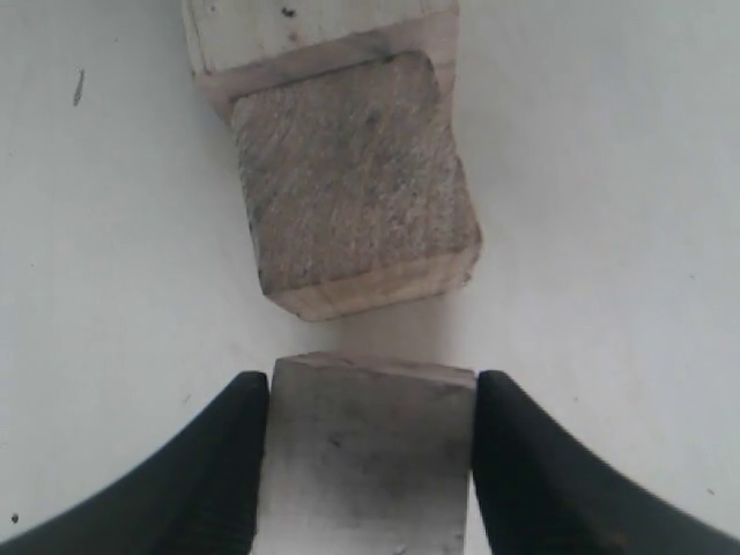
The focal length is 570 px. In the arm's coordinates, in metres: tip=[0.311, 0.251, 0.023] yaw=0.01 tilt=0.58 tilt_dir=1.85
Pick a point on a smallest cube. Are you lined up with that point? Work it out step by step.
Smallest cube: at (368, 468)
Spot straight below the gripper: (365, 406)
Offset right in the picture ~ 0.004 m
Offset up in the picture ~ -0.009 m
Picture right, in the arm's axes = (cos(yaw), sin(yaw)) = (cos(0.01), sin(0.01)) = (1.000, 0.010)
Picture up, in the arm's axes = (-sin(yaw), cos(yaw)) = (-0.010, 1.000)
Move = offset right * picture right + offset up * picture up = 0.004 * (1.000, 0.010) + (-0.009) * (-0.010, 1.000) = (0.004, -0.009) m
Goal = tip + move = (0.311, 0.251) + (0.004, -0.009) = (0.315, 0.242) m
Length of the move = sqrt(0.004**2 + (-0.009)**2) = 0.010 m
Lined up (within 0.02 m)? 0.010 < 0.02, so yes
